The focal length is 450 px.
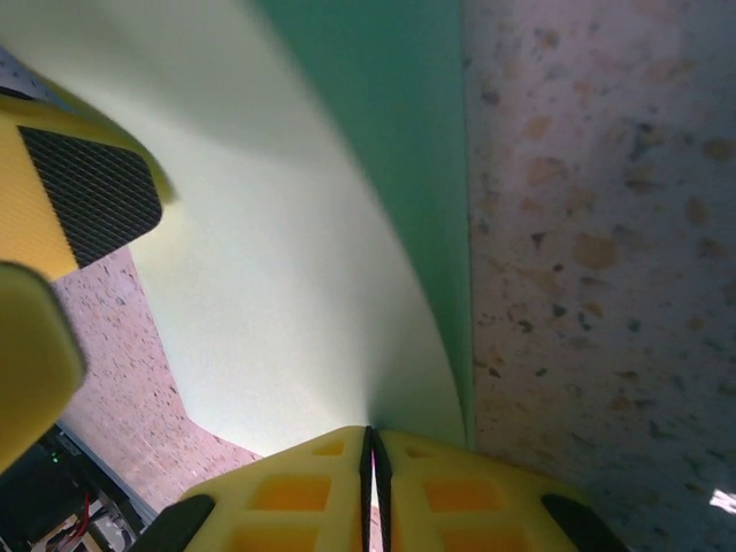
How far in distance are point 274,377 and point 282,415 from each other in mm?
14

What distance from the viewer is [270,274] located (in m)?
0.088

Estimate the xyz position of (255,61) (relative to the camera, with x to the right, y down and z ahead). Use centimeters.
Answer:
(-1.6, -3.2, 6.5)

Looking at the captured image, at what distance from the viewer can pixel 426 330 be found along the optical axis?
69 millimetres

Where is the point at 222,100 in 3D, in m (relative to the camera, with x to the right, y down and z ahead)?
(-0.024, -0.029, 0.073)

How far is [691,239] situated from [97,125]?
0.104 metres

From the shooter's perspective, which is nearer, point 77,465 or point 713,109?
point 713,109

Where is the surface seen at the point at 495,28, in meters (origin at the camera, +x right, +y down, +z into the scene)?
(0.012, -0.025, 0.044)

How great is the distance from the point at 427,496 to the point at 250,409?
2.94 inches

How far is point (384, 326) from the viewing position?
2.93 inches

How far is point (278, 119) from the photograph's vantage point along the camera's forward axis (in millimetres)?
67

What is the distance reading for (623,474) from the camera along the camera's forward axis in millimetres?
60

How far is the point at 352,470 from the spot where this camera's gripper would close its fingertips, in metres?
0.024

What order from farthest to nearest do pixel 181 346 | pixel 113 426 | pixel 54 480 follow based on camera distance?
pixel 54 480 > pixel 113 426 > pixel 181 346

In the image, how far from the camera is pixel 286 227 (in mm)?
78

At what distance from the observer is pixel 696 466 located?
0.053m

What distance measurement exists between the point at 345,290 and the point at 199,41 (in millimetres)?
45

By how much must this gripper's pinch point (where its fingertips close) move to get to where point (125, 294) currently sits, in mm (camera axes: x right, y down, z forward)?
(-80, -30, 52)

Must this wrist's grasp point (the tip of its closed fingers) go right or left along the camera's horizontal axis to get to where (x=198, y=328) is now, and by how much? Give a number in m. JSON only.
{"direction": "left", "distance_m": 0.047}

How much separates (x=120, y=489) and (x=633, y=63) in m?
0.478

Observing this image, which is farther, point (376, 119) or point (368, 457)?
point (368, 457)

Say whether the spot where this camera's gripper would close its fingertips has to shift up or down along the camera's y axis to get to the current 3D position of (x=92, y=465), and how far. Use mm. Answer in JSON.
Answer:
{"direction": "down", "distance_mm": 135}

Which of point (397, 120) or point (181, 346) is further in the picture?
point (181, 346)

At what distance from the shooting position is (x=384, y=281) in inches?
2.75

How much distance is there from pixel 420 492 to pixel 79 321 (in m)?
0.191

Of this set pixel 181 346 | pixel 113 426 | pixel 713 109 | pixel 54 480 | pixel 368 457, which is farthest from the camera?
pixel 54 480

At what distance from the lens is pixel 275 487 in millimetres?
69
